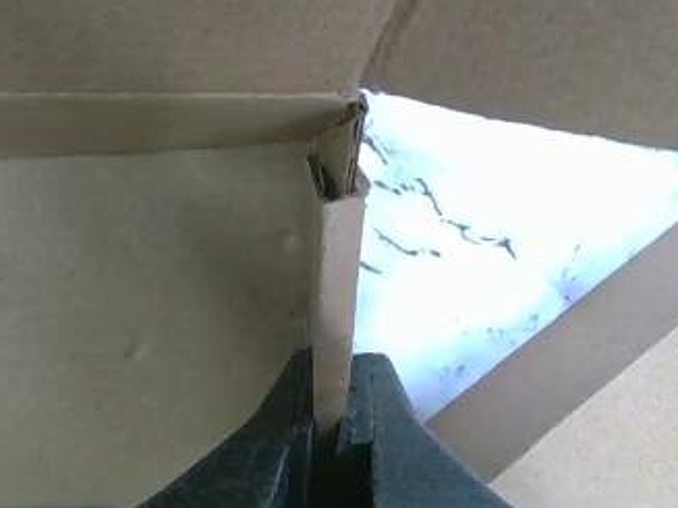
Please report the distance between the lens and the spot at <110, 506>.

Around 153 millimeters

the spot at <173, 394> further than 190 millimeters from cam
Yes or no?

No

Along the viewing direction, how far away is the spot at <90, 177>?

Around 140 millimeters

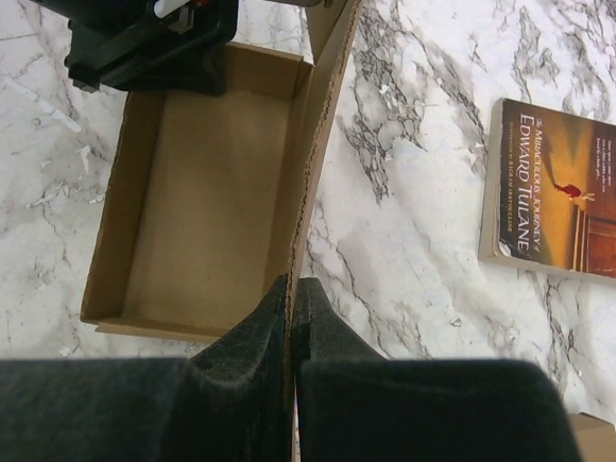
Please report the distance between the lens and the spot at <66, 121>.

Around 291 millimeters

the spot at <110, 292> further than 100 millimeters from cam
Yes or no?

Yes

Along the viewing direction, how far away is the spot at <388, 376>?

Around 33 millimeters

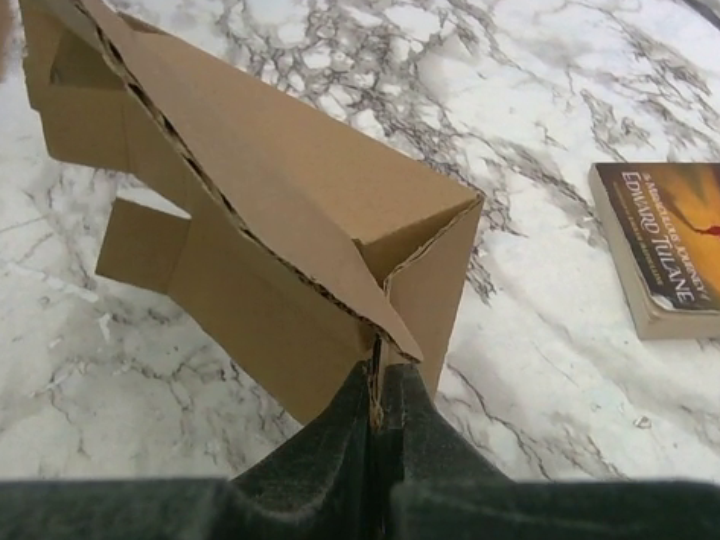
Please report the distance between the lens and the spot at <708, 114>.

Around 435 millimeters

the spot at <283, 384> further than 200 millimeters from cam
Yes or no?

Yes

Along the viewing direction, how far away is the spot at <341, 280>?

Around 142 millimeters

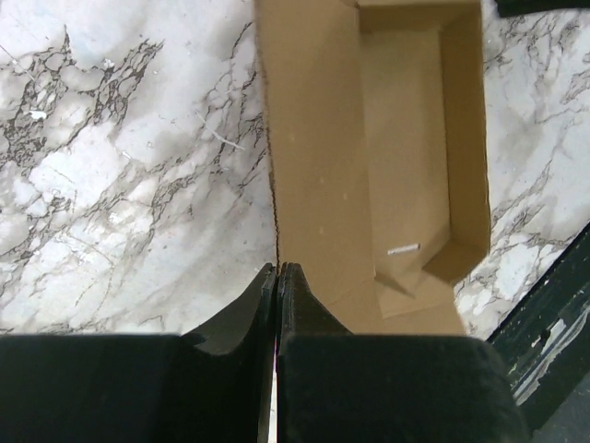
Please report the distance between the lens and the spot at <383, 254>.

Around 307 millimeters

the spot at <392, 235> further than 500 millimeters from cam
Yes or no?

No

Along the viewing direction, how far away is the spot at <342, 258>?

Around 210 millimeters

